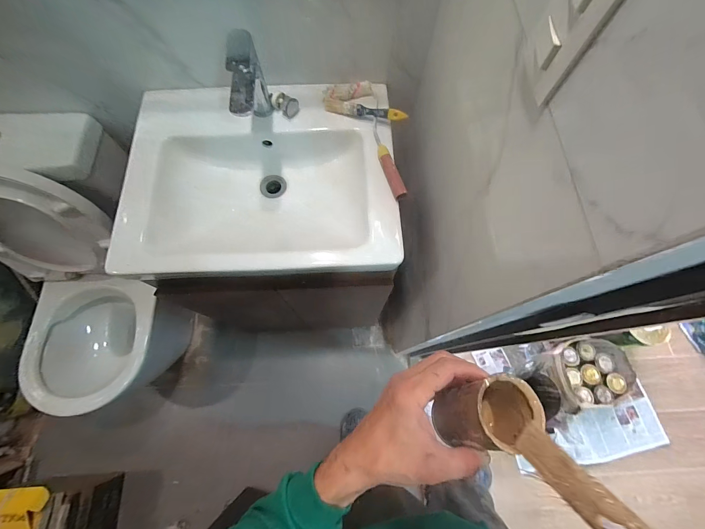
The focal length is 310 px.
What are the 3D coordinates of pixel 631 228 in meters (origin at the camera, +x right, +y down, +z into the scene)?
(0.189, -0.024, 0.211)

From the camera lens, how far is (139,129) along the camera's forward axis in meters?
0.69

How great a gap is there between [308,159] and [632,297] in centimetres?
65.4

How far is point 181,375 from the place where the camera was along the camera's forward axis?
53.99 inches

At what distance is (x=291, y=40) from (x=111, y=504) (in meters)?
1.61

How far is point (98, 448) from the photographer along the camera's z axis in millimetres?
1187

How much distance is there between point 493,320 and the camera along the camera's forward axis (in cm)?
45.4

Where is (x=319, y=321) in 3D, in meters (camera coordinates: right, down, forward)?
(-0.148, 0.258, 1.414)

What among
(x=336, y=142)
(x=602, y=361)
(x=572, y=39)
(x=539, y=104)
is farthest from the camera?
(x=602, y=361)

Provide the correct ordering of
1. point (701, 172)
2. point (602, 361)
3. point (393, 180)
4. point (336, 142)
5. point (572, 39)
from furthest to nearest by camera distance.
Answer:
point (602, 361), point (336, 142), point (393, 180), point (572, 39), point (701, 172)

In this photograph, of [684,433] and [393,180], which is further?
[684,433]

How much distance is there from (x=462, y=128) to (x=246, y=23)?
51.3 cm

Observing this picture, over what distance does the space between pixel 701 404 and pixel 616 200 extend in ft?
6.03

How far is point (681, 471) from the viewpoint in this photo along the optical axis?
4.031 ft

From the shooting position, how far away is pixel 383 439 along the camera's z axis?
10.09 inches

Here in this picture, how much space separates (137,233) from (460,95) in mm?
742

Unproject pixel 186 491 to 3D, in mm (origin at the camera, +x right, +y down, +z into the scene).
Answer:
(-647, 884, 1211)

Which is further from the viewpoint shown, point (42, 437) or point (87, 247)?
point (42, 437)

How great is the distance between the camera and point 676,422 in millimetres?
1292

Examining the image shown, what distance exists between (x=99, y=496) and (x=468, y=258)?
1.43 m

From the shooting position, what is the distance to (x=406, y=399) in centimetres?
25.4

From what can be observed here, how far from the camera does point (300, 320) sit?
1.40 metres

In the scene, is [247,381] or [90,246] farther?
[247,381]
